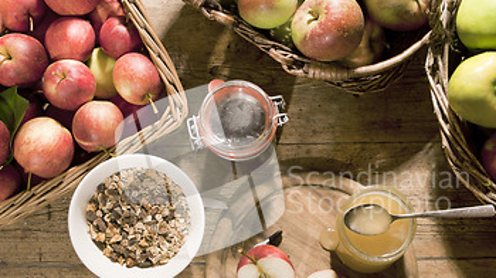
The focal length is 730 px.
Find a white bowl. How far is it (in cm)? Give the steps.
Position in the image: (118, 268)
Endpoints: (68, 229), (203, 217)
Size in the image = sqrt((203 - 68)^2 + (229 - 217)^2) = 136 px
Physical size: about 14.1 cm
Depth = focal length * physical size / size in the image = 730 * 14.1 / 136 = 75.7 cm
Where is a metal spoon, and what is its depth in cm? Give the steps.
Position in the image: (384, 219)
Endpoints: (345, 221), (493, 210)
Size in the image = sqrt((493 - 345)^2 + (221 - 210)^2) = 148 px
Physical size: about 15.3 cm
Depth = focal length * physical size / size in the image = 730 * 15.3 / 148 = 75.5 cm
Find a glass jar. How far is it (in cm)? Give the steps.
Position in the image: (237, 121)
Endpoints: (190, 132), (284, 104)
Size in the image = sqrt((284 - 190)^2 + (132 - 104)^2) = 98 px
Physical size: about 10.6 cm
Depth = focal length * physical size / size in the image = 730 * 10.6 / 98 = 79.0 cm
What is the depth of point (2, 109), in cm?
75.2
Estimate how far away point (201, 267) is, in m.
0.821
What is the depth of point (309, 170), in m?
0.829
